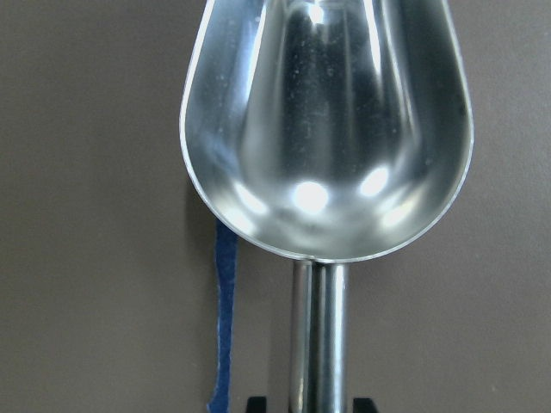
depth of the surface at column 151, row 332 (centimetres) ... 18
farther one between the surface at column 300, row 373 and the surface at column 133, row 99 ... surface at column 133, row 99
nearest pick (the surface at column 217, row 48, the surface at column 168, row 226) ... surface at column 217, row 48
the surface at column 179, row 169 distance to camera (centimetres) ... 18
the surface at column 52, row 223 distance to camera (centimetres) ... 18
distance between the surface at column 133, row 99 and the surface at column 179, row 169 (centimetres) ... 4
